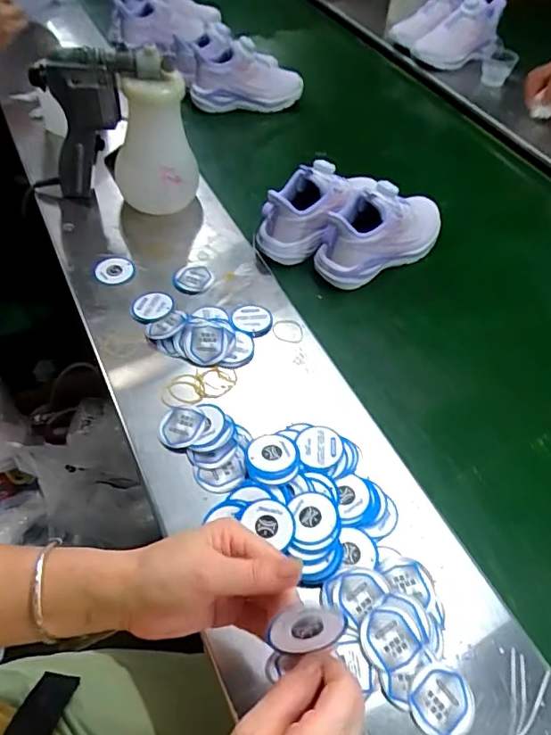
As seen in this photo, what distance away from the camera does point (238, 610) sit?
1.157ft

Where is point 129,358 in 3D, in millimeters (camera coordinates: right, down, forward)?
(-156, -10, 562)

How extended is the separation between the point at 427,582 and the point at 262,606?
0.539 ft

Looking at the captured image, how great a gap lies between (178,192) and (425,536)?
0.497 m

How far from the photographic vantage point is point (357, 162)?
3.158ft

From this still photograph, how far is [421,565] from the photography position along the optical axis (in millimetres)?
452

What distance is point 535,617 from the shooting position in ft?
1.535

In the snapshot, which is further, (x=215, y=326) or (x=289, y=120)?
(x=289, y=120)

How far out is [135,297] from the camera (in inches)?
23.74

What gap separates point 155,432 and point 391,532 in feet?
0.782

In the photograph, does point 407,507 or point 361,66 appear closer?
point 407,507

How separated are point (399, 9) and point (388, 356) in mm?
796

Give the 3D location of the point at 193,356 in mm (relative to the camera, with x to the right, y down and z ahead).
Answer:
(-87, -12, 565)

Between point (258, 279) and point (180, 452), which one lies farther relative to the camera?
point (258, 279)

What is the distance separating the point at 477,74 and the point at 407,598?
953 mm

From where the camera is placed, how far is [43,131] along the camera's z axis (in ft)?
2.485

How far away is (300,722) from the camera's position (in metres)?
0.276

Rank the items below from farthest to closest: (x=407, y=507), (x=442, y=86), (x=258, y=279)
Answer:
(x=442, y=86), (x=258, y=279), (x=407, y=507)

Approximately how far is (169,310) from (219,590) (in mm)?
358

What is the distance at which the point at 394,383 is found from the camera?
2.041ft

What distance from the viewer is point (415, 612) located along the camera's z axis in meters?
0.424

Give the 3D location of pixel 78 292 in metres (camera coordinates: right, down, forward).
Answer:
(-0.223, -0.085, 0.596)

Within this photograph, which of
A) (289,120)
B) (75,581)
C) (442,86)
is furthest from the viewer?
(442,86)
